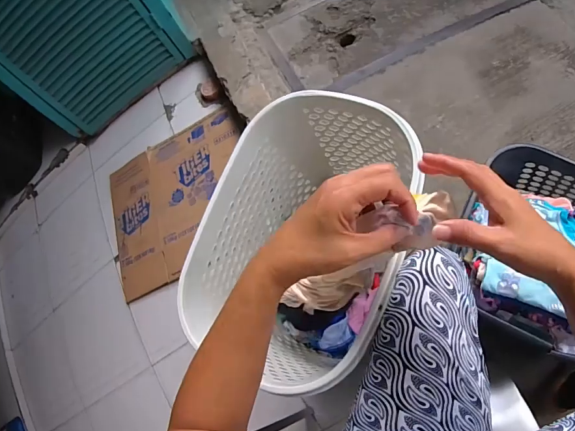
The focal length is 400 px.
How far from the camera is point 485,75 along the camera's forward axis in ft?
3.68

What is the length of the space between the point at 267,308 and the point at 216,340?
2.19 inches

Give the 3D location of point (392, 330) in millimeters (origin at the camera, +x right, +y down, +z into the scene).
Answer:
(125, 143, 471)

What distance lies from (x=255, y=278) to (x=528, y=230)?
0.21m

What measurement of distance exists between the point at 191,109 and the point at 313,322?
92.1 centimetres

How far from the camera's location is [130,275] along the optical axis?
1232 mm

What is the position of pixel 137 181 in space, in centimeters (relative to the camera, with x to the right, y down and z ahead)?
(-54.5, -11.7, 136.6)

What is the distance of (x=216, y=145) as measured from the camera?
1.29m

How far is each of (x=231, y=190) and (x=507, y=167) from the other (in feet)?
1.63

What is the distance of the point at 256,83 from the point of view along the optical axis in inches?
48.15

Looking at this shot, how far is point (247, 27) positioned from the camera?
143.6 centimetres

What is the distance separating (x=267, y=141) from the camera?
2.264ft

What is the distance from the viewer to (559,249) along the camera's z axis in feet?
0.80

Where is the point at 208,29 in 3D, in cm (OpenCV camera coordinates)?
(-32.7, -68.5, 138.2)

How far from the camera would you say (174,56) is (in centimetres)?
138.8

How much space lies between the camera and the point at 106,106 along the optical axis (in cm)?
140.2
